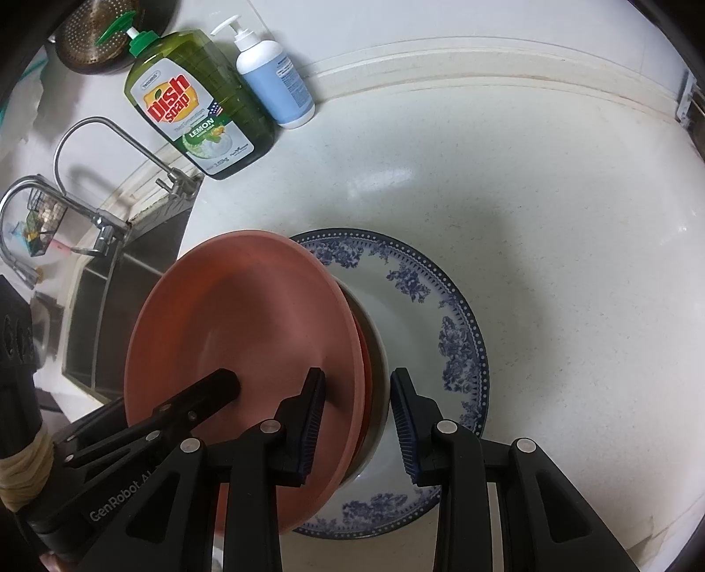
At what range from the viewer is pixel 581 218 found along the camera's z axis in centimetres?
15.9

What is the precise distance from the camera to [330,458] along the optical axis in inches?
3.98

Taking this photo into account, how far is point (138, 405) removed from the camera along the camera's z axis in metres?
0.101

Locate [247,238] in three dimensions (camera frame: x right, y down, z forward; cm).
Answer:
(-5.0, -3.0, 11.5)

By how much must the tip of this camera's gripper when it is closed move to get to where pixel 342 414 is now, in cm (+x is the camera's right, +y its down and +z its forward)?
(-0.7, 1.1, -1.9)

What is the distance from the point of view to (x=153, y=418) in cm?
8.3

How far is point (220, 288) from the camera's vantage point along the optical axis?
5.37 inches

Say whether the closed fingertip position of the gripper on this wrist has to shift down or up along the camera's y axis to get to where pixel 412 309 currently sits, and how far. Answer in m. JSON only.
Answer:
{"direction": "up", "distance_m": 0.032}

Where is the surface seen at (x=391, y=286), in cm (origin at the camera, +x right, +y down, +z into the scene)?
(2.2, -1.1, 17.1)

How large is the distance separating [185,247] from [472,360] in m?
0.340

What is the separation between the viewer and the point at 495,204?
0.613 ft

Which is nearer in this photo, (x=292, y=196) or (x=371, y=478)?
(x=371, y=478)

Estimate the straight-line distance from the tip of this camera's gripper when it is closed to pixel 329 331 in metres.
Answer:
0.027

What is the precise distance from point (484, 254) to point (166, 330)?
0.694 ft

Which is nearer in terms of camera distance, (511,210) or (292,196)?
(511,210)

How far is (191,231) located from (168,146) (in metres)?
0.226

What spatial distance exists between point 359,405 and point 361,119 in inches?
12.13

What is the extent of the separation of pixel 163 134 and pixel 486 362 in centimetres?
38.6

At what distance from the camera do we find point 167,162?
366 millimetres

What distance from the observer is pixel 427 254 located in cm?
19.3

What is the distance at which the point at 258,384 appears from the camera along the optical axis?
0.447 feet

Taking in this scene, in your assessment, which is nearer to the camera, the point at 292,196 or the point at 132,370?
the point at 132,370

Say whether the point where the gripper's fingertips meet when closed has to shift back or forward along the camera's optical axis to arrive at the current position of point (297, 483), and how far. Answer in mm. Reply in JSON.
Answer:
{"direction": "back", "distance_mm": 65}

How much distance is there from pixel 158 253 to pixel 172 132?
35.4 cm

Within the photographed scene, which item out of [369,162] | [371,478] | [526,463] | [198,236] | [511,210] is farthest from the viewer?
[198,236]

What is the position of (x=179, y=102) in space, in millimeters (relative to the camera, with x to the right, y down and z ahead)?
(-188, -213, 181)

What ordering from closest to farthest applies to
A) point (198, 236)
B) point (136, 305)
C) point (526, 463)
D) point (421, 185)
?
point (526, 463) < point (421, 185) < point (198, 236) < point (136, 305)
